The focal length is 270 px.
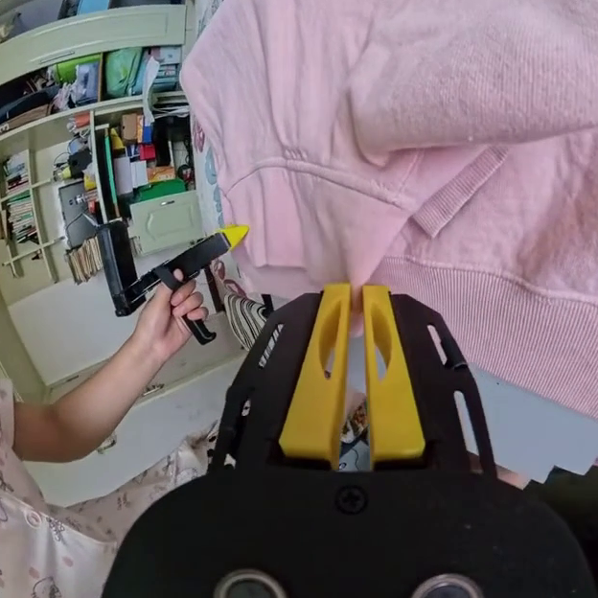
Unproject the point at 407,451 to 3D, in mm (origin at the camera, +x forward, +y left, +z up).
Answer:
(56, -25, -38)

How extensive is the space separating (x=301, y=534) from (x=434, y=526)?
26 millimetres

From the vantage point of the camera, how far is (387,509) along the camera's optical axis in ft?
0.138

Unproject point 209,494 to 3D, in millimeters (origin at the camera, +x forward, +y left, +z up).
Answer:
(50, 22, -42)

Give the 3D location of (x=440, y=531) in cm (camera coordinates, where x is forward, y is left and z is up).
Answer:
(3.6, -2.4, -4.5)

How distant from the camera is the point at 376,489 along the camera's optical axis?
0.151 feet

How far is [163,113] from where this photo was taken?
2026mm

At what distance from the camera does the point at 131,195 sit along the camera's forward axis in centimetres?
257.9

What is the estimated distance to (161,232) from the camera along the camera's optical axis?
9.115 ft

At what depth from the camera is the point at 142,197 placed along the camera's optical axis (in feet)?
8.596

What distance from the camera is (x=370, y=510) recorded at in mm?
43

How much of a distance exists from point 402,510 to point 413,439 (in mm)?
20

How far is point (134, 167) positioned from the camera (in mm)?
2517

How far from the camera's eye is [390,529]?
3.9 cm
